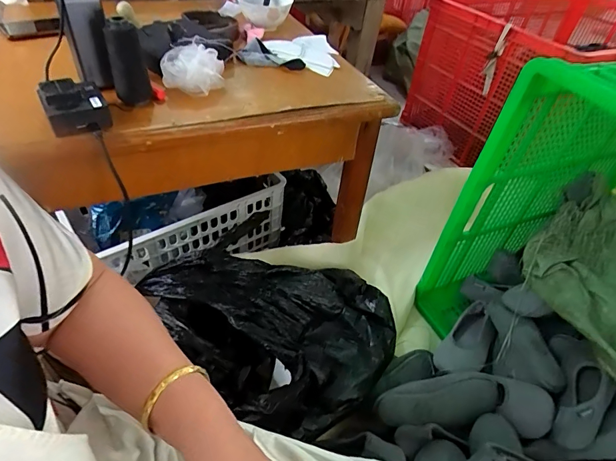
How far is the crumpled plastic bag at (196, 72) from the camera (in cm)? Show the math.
Opposite edges: (160, 68), (224, 68)
Real span across the view ≈ 10.1 cm
Apparent span = 224 - 160 = 64 px
Focal length ≈ 390 px
Distance = focal length · real span / apparent span = 390 · 10.1 / 64 = 61.5 cm
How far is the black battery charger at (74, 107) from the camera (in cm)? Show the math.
Opposite edges: (42, 107), (108, 107)
Real span across the view ≈ 8.7 cm
Apparent span = 108 - 42 = 66 px
Distance = focal length · real span / apparent span = 390 · 8.7 / 66 = 51.4 cm
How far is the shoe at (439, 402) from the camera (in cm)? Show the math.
Opposite edges: (379, 417), (503, 389)
Real span across the view ≈ 24.1 cm
Apparent span = √((503 - 379)² + (417 - 389)²) = 127 px
Distance = focal length · real span / apparent span = 390 · 24.1 / 127 = 74.0 cm
